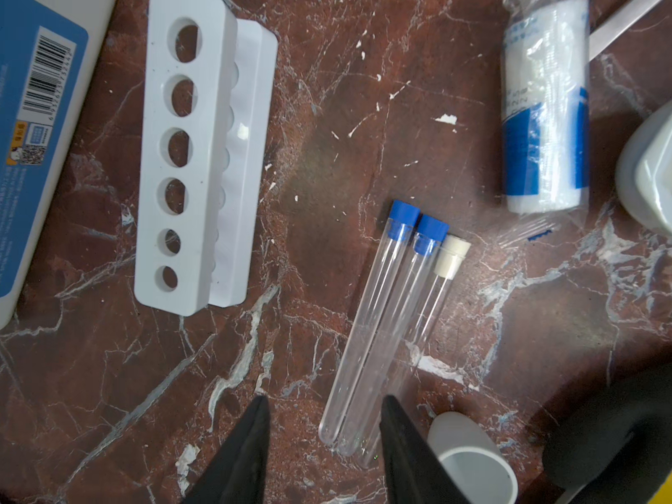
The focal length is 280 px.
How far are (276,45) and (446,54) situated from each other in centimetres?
9.6

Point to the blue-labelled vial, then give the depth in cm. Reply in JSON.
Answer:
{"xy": [544, 108], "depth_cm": 12.8}

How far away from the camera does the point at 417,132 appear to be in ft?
0.54

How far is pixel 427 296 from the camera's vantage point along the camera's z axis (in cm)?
18.0

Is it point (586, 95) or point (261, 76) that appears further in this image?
point (261, 76)

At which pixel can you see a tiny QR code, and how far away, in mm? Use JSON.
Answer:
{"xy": [30, 154], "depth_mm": 163}

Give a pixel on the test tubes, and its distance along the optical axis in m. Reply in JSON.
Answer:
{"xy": [382, 331], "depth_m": 0.188}

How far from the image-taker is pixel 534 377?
0.18 m

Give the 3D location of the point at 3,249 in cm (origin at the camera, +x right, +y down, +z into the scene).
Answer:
(-21.9, -0.1, 17.8)

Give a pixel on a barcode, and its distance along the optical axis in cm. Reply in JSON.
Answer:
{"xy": [46, 72], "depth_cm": 14.9}

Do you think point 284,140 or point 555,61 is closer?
point 555,61

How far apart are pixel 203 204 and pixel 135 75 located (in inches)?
4.51

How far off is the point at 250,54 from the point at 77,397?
11.13 inches

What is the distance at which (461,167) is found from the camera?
166 millimetres

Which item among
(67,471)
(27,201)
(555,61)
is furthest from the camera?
(67,471)

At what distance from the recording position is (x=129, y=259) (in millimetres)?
200

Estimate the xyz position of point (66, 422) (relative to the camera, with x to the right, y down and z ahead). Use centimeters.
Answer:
(-23.2, 13.7, 23.4)

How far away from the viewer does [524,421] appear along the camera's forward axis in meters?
0.19

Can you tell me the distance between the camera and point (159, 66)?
0.415 ft

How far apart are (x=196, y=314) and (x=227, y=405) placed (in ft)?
0.23

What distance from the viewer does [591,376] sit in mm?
177
